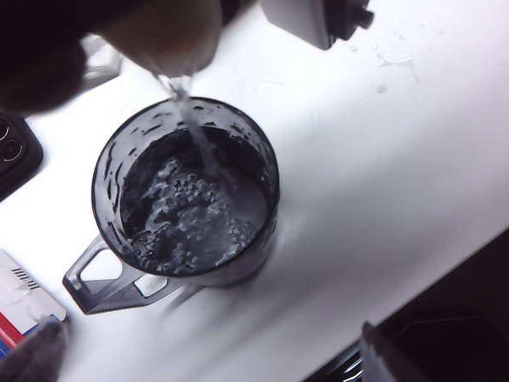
<question>Quick one: depth of the black phone seen at (4, 149)? [cm]</question>
<answer>26.2 centimeters</answer>
<question>Please report the left/right offset of the black phone seen at (4, 149) from the gripper. [cm]</question>
<answer>left by 15.6 centimeters</answer>
